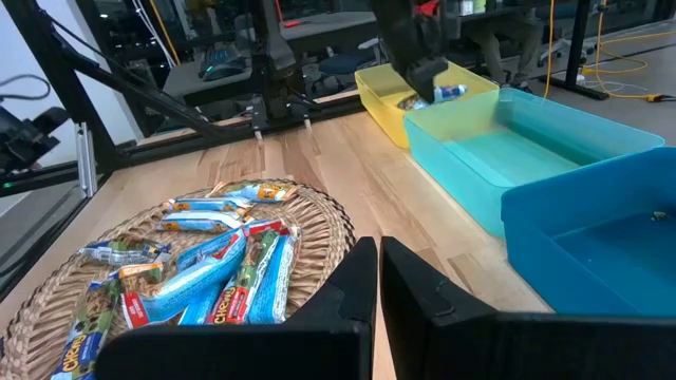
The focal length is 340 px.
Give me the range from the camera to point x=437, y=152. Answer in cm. 43.1 cm
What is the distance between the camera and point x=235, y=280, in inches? 12.8 in
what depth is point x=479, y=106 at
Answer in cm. 53.5 cm
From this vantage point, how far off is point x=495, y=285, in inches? 12.2 in
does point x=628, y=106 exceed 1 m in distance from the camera yes
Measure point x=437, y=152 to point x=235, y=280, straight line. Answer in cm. 27.9 cm
